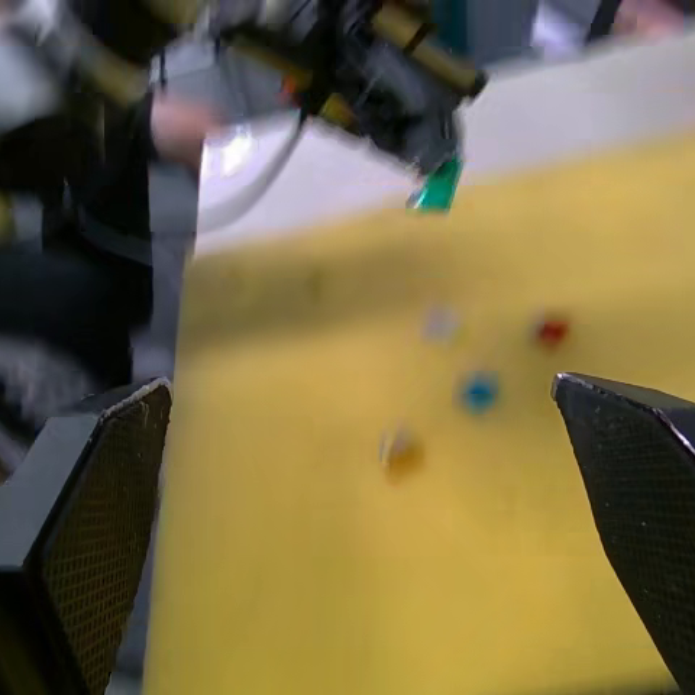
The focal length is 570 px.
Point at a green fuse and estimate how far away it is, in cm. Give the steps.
Location: (436, 194)
Edges: (423, 210), (461, 166)
Apparent span = √((461 − 423)² + (210 − 166)²) = 58 px
Physical span ≈ 2.3 cm
Distance = focal length × physical span / apparent span = 570 × 2.3 / 58 = 22.6 cm
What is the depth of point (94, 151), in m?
0.321
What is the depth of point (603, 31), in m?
1.056
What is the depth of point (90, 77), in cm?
30.2
